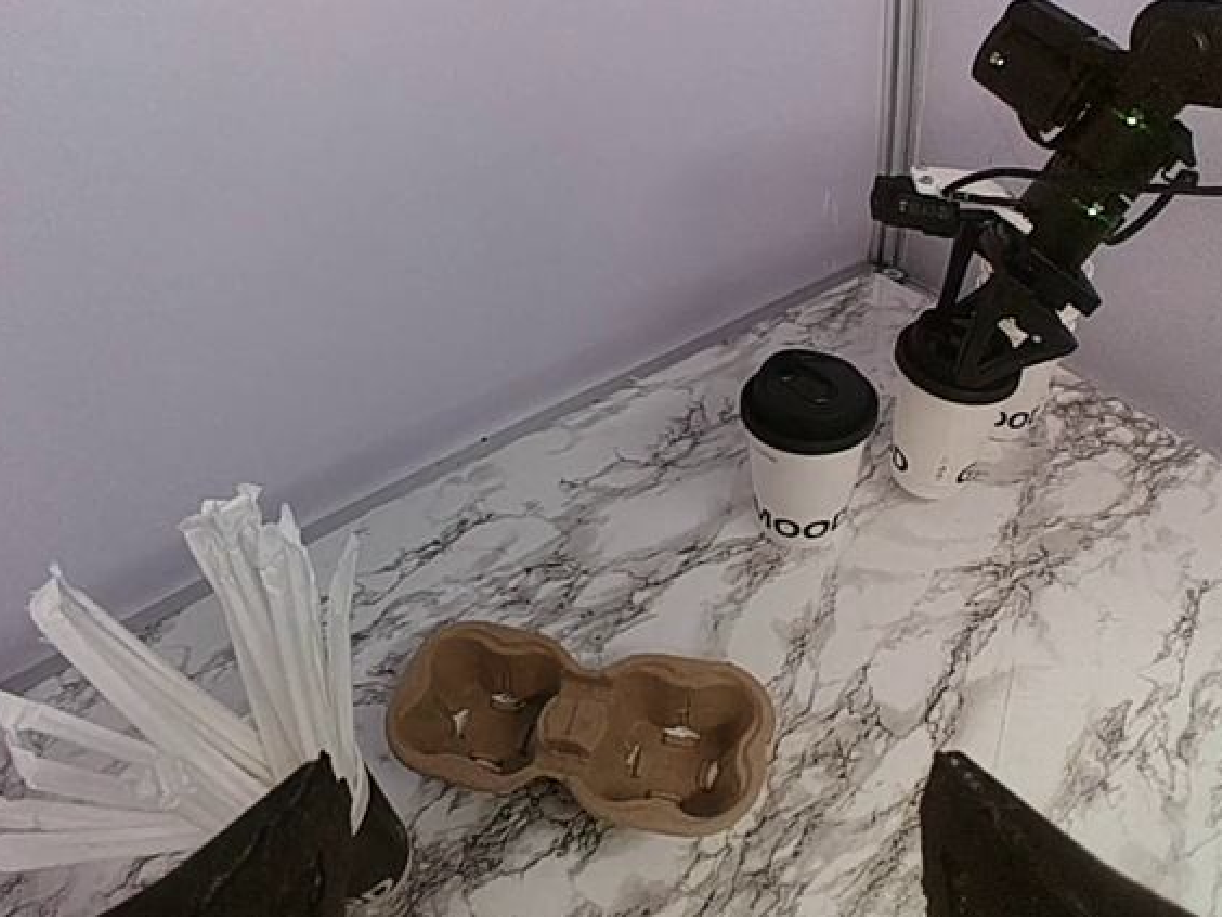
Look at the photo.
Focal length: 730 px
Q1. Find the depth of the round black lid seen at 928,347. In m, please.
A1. 0.453 m.

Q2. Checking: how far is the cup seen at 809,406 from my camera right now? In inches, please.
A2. 17.2 in.

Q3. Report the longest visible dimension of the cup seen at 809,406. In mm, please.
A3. 129 mm.

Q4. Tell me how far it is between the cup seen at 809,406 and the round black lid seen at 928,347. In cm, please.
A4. 9.7 cm.

